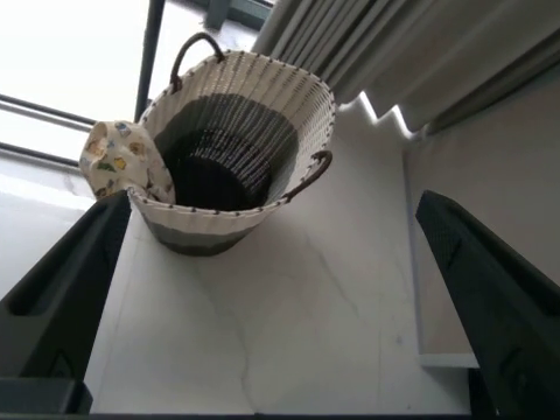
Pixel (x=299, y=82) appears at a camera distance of 90.6 centimeters.
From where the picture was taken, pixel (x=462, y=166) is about 137.2 centimeters away.
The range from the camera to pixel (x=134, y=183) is 64.1 centimeters.
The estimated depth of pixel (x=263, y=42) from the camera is 127.4 centimeters.
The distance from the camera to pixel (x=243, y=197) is 114.8 centimeters.
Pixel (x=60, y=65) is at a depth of 106.1 centimeters.
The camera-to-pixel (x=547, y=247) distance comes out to 109.8 centimeters.
